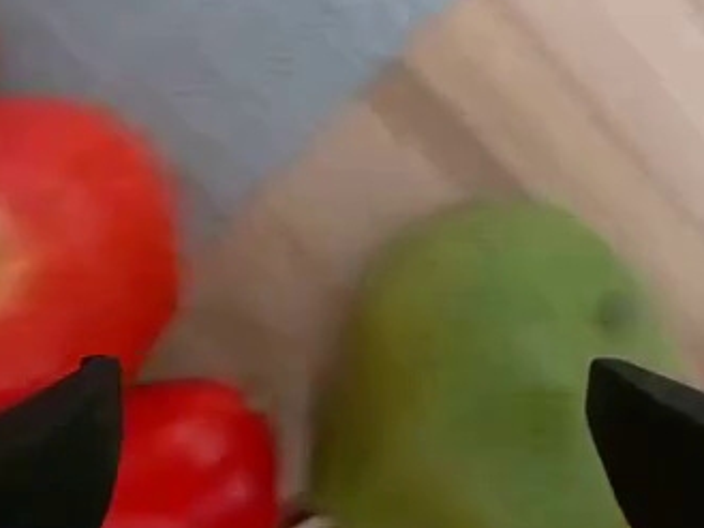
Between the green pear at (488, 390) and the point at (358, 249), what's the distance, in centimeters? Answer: around 7.0cm
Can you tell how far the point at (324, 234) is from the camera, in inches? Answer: around 7.5in
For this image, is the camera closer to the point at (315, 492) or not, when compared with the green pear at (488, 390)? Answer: no
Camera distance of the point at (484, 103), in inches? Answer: around 7.5in
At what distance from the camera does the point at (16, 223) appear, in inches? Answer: around 4.9in
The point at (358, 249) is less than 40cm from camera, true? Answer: yes
